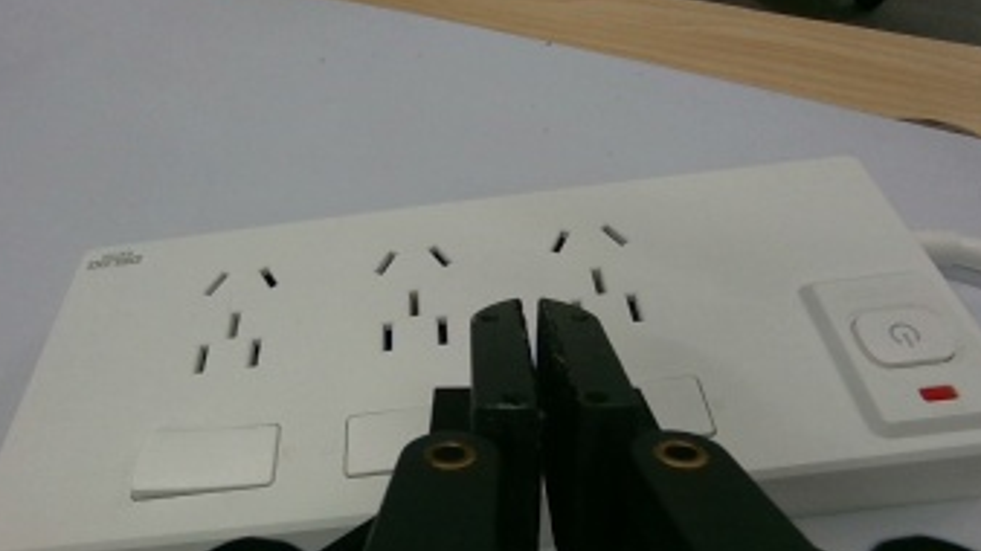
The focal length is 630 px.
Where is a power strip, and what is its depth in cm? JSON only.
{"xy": [442, 291], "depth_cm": 15.2}
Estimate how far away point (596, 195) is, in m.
0.167
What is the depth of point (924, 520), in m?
0.133
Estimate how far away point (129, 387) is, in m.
0.143
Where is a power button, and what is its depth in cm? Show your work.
Position in the image: (904, 337)
Endpoints: (857, 337), (953, 337)
Size in the image = 953 - 857 = 96 px
True size ≈ 1.9 cm
Distance = focal length · true size / size in the image = 630 · 1.9 / 96 = 12.5 cm
